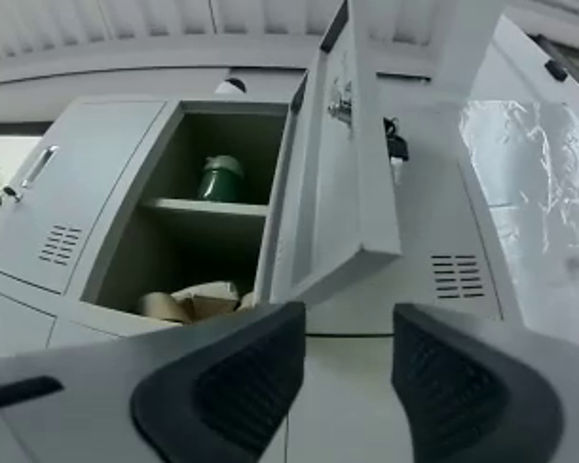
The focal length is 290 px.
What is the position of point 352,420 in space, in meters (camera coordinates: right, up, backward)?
(0.058, -0.201, -0.283)

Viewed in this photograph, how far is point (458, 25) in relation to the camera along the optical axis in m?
0.94

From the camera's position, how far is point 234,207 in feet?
1.63

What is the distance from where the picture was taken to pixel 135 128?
0.54m

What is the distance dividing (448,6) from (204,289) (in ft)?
4.88

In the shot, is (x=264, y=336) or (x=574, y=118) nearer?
(x=264, y=336)

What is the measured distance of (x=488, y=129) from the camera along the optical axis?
0.54 m

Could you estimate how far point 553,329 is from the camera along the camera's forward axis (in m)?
0.33

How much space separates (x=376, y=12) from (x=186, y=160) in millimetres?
1320

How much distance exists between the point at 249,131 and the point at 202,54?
113.1 cm

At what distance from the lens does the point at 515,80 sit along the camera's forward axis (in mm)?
1319

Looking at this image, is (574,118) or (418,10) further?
(418,10)

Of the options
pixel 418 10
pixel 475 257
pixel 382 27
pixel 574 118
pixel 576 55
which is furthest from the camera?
pixel 576 55

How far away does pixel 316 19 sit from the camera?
4.196 ft

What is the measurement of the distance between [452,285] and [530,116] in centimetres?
58.8

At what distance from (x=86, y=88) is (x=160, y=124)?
1553 millimetres

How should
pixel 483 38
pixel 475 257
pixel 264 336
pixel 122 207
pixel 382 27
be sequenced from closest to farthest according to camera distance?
pixel 264 336, pixel 475 257, pixel 122 207, pixel 483 38, pixel 382 27

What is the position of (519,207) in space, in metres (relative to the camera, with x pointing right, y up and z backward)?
(0.424, 0.027, -0.434)

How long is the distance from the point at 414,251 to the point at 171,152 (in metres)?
0.49

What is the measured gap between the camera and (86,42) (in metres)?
1.52

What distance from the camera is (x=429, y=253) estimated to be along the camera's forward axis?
0.36 meters

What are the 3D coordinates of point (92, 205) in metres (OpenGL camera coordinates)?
(-0.330, 0.030, -0.447)

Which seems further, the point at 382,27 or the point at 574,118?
the point at 382,27
